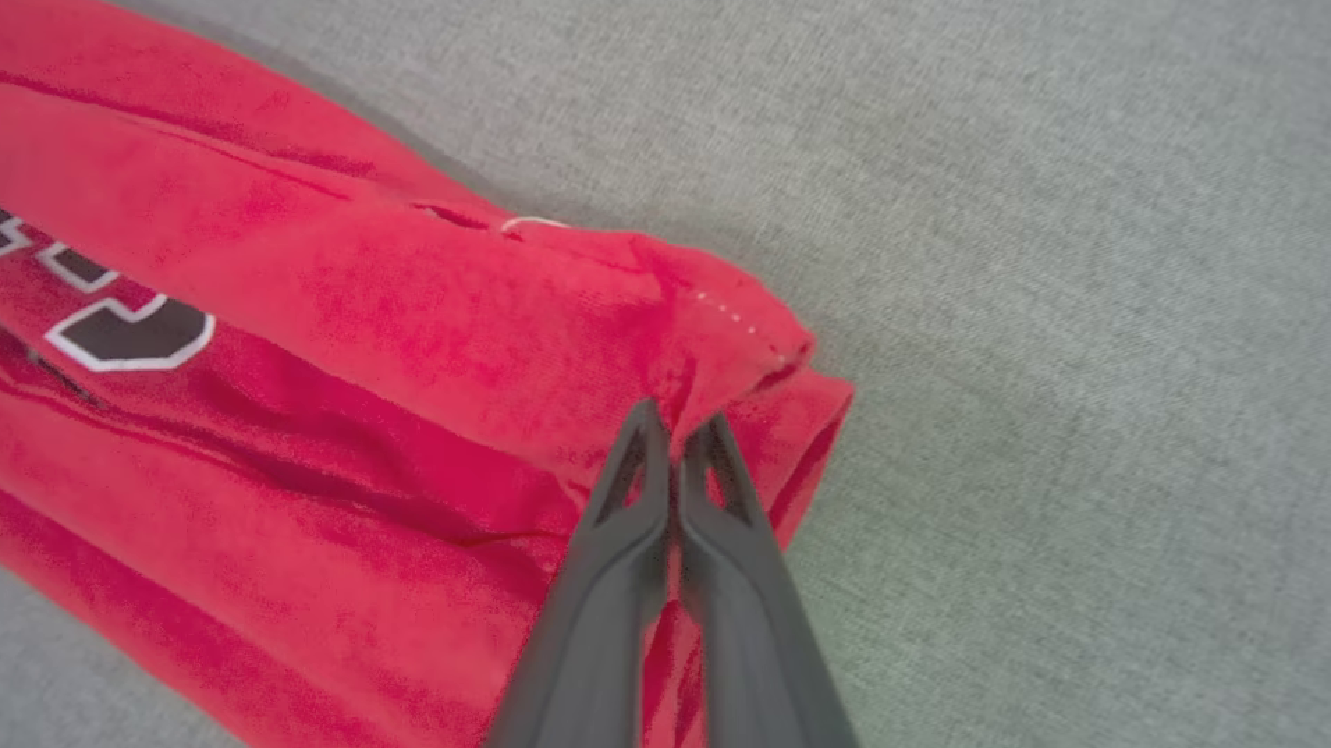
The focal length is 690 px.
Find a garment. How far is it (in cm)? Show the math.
Location: (237, 355)
Endpoints: (65, 608), (320, 96)
Apparent span = √((320 − 65)² + (608 − 96)²) = 572 px
True span ≈ 13.2 cm
Depth = focal length × true span / apparent span = 690 × 13.2 / 572 = 15.9 cm
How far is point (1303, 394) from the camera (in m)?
0.160
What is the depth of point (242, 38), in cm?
18.4
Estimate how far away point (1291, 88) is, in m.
0.178
